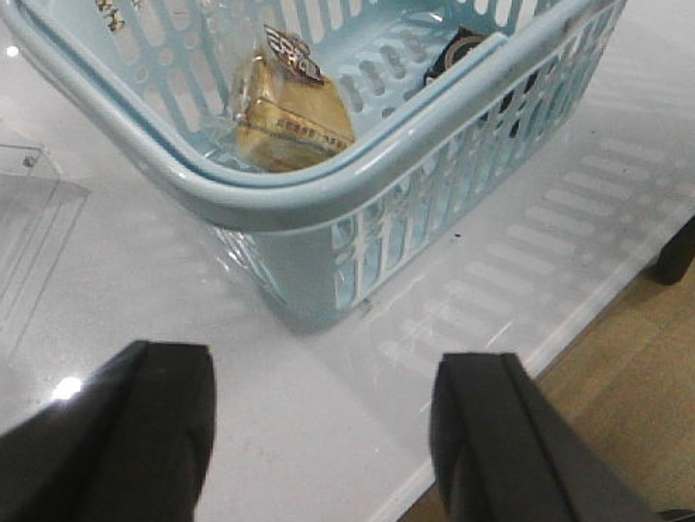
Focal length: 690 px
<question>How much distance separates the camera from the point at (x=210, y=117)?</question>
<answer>I'd say 18.8 in.</answer>
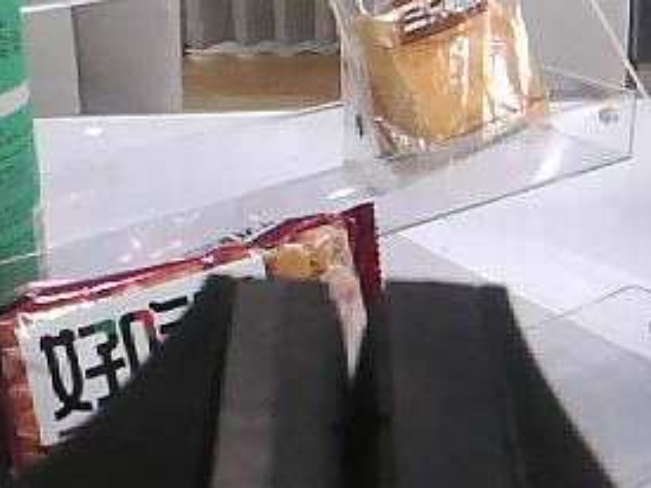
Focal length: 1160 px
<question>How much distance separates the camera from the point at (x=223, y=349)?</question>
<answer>I'd say 4.0 in.</answer>
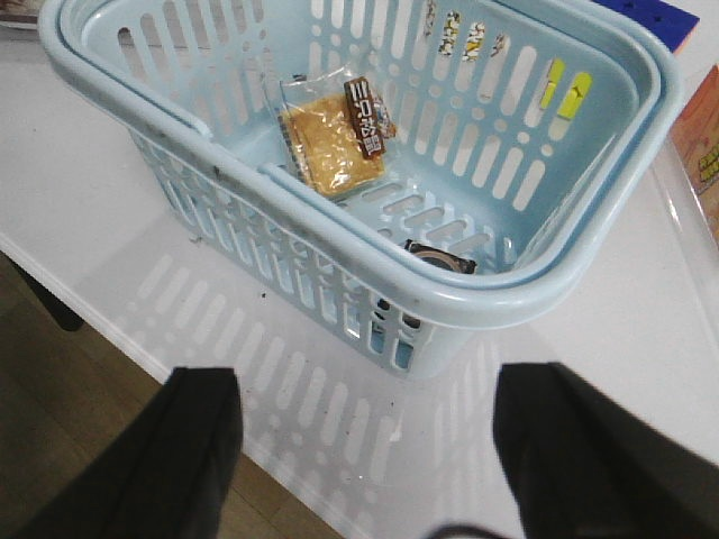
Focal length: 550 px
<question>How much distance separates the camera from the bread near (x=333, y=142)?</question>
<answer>I'd say 16.9 in.</answer>
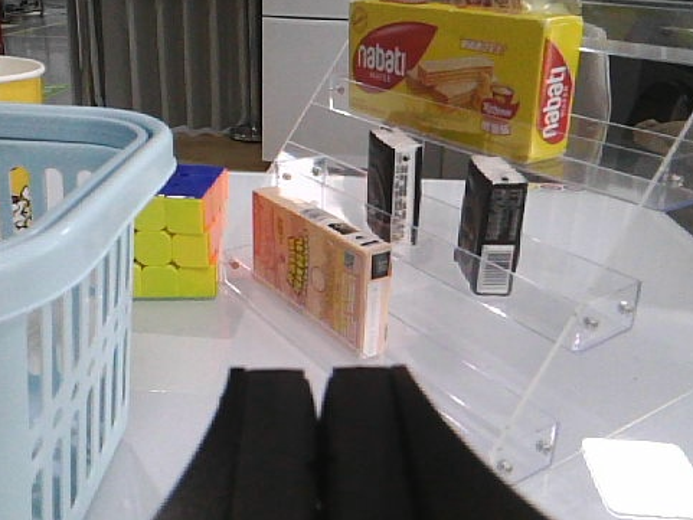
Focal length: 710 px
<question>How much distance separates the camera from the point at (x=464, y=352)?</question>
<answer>I'd say 20.9 in.</answer>
